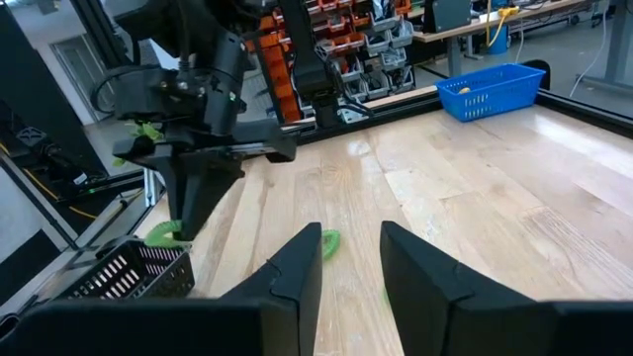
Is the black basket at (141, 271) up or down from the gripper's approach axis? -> down
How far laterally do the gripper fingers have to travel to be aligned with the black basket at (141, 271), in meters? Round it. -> 0.23 m left
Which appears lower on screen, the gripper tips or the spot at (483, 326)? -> the spot at (483, 326)
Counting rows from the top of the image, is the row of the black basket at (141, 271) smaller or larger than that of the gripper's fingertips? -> larger
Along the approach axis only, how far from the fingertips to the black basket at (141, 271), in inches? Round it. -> approximately 9 in
